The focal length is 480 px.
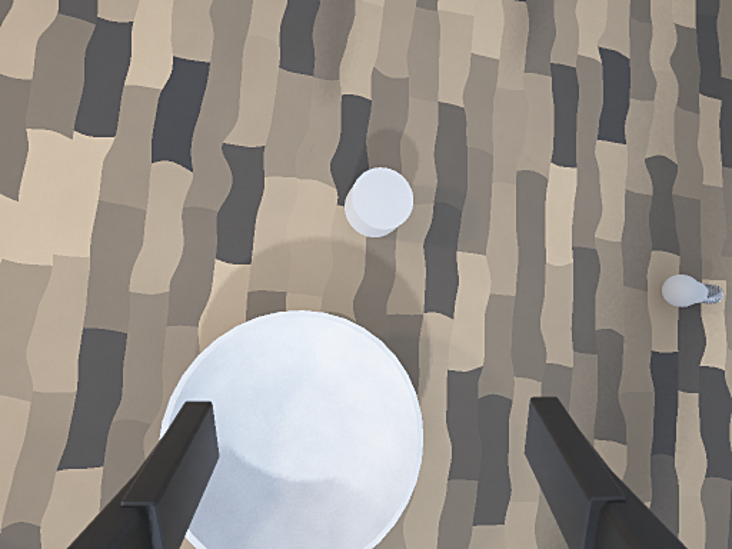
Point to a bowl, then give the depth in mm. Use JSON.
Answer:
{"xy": [303, 435], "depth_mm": 274}

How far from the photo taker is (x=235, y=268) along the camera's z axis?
280 mm

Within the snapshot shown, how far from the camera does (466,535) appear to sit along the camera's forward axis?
11.47 inches

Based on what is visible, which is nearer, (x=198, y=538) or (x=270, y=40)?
(x=198, y=538)

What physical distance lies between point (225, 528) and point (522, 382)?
19.6 centimetres

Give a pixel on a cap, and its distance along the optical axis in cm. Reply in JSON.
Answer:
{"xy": [379, 202], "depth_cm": 27.9}

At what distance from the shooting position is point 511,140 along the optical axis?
13.07 inches

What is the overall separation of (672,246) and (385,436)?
255mm

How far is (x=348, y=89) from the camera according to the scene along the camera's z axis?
0.310m

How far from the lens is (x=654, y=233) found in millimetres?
349

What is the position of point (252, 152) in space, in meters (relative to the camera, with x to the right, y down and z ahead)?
(-0.069, -0.074, 0.291)

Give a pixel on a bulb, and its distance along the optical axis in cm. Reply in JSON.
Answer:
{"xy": [689, 292], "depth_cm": 32.3}

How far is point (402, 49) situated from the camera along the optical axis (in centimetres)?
32.2

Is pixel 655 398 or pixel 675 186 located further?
pixel 675 186

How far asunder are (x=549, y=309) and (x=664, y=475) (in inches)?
5.46

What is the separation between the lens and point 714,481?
335 mm

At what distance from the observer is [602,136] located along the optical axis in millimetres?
350

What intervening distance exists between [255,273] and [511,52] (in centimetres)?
23.8

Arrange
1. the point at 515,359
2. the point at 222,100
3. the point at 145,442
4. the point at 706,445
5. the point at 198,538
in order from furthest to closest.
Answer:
the point at 706,445
the point at 515,359
the point at 222,100
the point at 145,442
the point at 198,538

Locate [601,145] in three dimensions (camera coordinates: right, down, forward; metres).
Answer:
(0.171, -0.094, 0.348)
